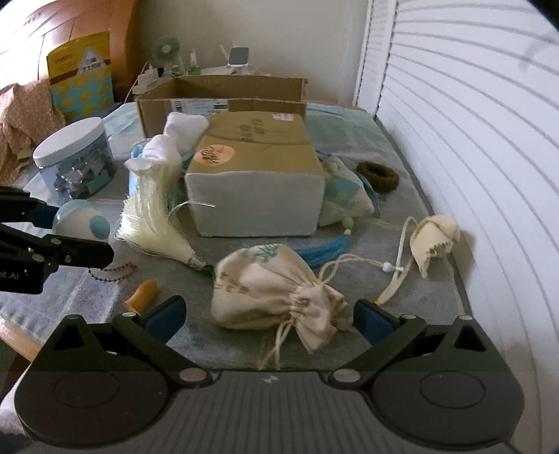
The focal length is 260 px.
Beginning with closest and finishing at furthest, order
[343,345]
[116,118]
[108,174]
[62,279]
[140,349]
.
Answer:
[140,349], [343,345], [62,279], [108,174], [116,118]

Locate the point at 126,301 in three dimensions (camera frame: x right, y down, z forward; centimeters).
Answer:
(-9.5, 4.1, 15.0)

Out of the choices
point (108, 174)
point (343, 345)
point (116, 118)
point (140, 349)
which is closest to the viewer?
point (140, 349)

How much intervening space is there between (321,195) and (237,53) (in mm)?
776

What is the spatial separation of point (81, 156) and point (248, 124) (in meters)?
0.185

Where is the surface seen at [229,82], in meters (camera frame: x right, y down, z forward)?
(-0.067, -0.260, 0.374)

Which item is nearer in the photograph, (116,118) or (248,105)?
(248,105)

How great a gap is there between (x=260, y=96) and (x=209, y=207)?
0.956ft

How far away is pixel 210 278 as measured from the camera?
0.179m

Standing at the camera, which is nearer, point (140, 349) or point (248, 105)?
point (140, 349)

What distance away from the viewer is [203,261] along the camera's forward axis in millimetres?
182

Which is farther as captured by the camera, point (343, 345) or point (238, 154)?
point (238, 154)

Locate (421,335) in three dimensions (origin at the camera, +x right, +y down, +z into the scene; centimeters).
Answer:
(5.2, 3.3, 7.4)

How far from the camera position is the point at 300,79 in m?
0.356

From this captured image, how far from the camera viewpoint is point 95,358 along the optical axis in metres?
0.053

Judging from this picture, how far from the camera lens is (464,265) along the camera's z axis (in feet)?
0.629

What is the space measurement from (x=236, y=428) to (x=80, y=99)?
1.053 m

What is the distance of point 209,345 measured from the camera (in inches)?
5.65

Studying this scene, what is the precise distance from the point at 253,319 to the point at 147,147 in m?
0.172

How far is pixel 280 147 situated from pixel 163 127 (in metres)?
0.210

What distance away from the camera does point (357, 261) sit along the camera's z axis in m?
0.190

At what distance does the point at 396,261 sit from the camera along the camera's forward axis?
192 millimetres

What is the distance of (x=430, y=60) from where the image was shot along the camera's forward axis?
0.796 feet
